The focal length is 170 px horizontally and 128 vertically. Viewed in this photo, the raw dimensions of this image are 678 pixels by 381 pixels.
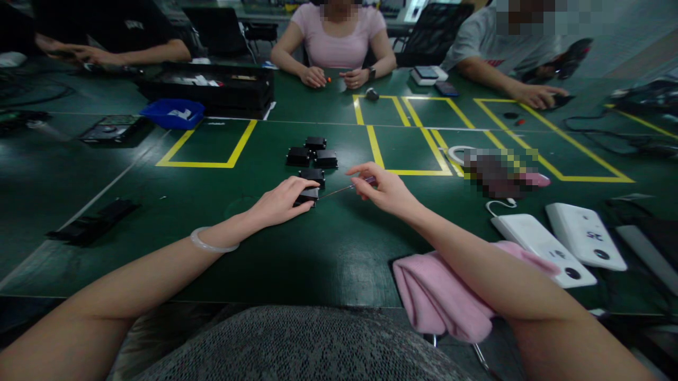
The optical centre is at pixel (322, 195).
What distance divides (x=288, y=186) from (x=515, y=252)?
0.387 meters

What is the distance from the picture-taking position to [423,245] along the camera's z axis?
0.296m

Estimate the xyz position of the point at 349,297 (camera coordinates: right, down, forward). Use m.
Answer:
(0.041, 0.208, 0.258)

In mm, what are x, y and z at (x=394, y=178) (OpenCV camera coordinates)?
(104, -35, 242)

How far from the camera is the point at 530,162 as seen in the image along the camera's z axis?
431 mm

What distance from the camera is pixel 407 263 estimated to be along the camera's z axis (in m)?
0.254

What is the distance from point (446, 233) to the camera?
0.735ft

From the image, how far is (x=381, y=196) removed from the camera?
0.244 metres

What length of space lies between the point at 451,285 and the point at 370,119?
1.977 ft

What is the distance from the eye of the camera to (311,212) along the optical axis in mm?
327

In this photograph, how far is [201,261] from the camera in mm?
236

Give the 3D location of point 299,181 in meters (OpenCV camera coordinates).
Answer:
(-0.043, -0.037, 0.299)

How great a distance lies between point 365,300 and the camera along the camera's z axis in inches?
10.16

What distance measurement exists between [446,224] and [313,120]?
21.15 inches

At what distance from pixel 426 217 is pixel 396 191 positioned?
0.203 ft

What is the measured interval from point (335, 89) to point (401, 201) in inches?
29.51

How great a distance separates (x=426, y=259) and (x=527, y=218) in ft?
0.773

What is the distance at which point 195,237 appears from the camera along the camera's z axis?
0.237 meters
